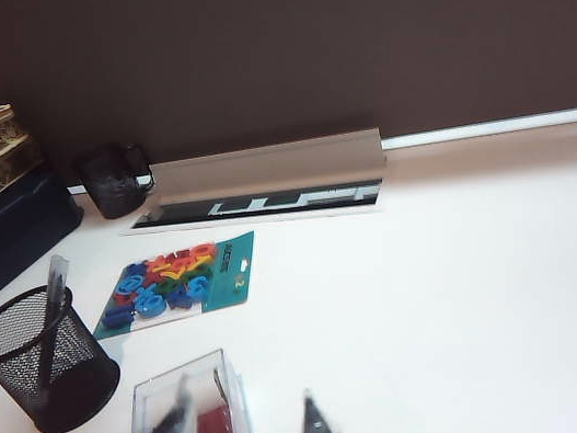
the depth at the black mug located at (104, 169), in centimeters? I'd estimate 75.4 cm.
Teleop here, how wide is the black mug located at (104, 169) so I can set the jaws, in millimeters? 101 mm
